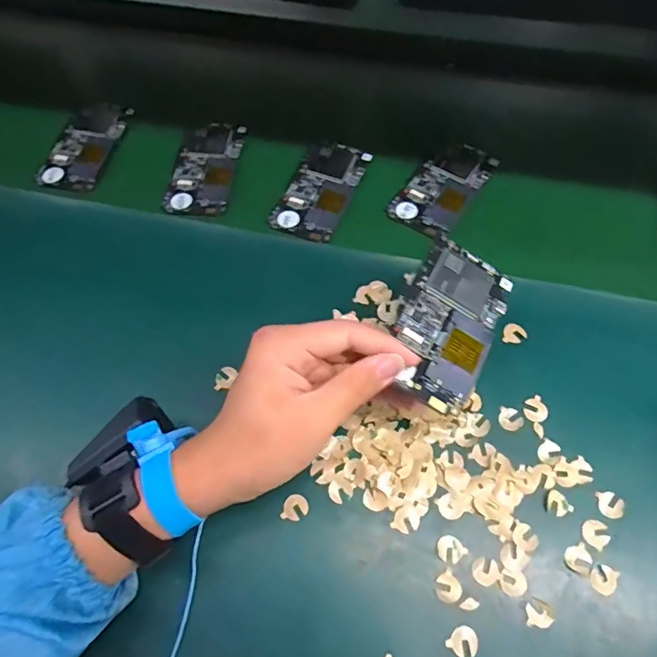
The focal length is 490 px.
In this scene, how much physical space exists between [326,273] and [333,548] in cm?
22.2

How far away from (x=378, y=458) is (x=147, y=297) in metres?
0.712

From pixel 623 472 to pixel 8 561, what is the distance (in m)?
0.404

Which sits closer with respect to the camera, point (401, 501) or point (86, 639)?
point (86, 639)

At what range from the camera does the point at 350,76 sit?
27.27 inches

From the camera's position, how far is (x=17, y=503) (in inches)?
11.74

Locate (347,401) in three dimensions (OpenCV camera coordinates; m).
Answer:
(0.011, 0.042, 0.286)

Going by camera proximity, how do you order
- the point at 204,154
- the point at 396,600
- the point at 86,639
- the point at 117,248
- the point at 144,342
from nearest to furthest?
the point at 86,639 < the point at 396,600 < the point at 204,154 < the point at 117,248 < the point at 144,342

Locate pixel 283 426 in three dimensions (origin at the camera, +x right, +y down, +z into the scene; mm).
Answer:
(-25, 55, 275)

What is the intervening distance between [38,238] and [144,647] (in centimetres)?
60.8

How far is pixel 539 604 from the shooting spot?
32.7cm

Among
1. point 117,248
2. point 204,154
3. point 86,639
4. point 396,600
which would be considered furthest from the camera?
point 117,248

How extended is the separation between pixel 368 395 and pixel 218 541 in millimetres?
160

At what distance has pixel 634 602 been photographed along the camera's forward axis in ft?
1.077

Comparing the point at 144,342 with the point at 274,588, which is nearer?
the point at 274,588

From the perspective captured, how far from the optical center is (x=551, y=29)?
684 millimetres

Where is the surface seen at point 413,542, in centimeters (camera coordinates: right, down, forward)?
(6.0, 14.9, 34.5)

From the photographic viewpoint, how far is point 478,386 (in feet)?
1.288

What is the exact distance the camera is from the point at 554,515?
0.350 meters

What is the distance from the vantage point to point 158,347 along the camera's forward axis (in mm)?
1043

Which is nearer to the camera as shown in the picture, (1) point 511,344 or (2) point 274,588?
(2) point 274,588

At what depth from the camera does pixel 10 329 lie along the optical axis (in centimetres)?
89.6

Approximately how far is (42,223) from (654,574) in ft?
2.558
